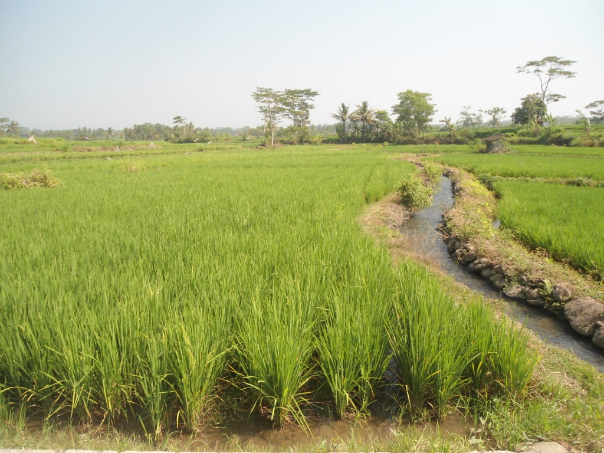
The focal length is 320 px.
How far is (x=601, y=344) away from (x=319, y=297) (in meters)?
2.71

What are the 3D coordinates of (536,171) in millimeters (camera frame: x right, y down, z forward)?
(8260, -1943, 11305)

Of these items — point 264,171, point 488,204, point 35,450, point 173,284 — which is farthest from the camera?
point 264,171

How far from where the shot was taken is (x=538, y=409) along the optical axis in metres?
1.82

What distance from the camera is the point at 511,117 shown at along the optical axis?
117 ft

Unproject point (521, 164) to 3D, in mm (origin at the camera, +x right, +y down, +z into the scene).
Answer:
(8936, -2514, 13086)

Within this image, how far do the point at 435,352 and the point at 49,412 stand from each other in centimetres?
232

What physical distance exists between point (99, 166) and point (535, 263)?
1613cm

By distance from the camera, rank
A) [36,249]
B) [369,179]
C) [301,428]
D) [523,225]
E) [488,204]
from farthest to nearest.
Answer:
[369,179] → [488,204] → [523,225] → [36,249] → [301,428]

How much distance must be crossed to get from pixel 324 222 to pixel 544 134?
94.0ft

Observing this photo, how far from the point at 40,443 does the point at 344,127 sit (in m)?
40.5

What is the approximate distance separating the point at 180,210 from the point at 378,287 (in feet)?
12.7

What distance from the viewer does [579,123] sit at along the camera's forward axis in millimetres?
33312

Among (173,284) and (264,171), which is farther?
(264,171)

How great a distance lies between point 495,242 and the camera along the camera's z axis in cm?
505

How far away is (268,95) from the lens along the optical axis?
43.0 metres

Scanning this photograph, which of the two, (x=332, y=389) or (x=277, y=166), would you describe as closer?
(x=332, y=389)

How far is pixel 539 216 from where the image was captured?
18.7 feet

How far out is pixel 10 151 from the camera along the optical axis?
21906 mm

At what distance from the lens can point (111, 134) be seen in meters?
54.5

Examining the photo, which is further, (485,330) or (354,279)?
(354,279)

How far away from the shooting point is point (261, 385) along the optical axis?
1.92 meters

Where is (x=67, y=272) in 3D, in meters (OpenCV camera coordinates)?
(-2.03, 0.40, 2.79)
